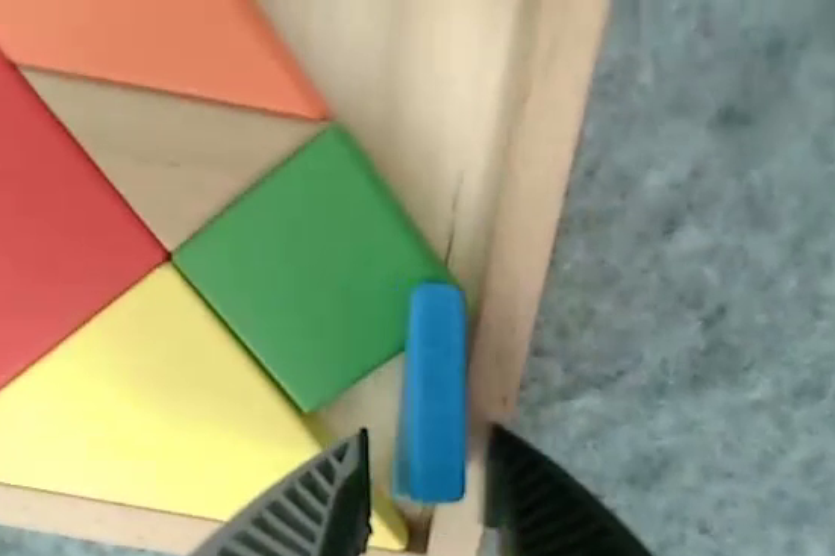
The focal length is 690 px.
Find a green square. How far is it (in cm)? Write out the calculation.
Pixel: (311, 265)
Endpoints: (253, 188), (392, 356)
Apparent size = √((392 - 253)² + (356 - 188)²) = 218 px
Actual size ≈ 3.4 cm
Distance from the camera = focal length × actual size / apparent size = 690 × 3.4 / 218 = 10.8 cm
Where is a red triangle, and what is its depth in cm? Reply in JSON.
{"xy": [55, 246], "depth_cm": 10.9}
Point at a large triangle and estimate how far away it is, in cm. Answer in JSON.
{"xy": [215, 49], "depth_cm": 9.9}
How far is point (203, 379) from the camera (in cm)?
11.7
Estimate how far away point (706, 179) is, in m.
0.098
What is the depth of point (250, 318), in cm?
11.2
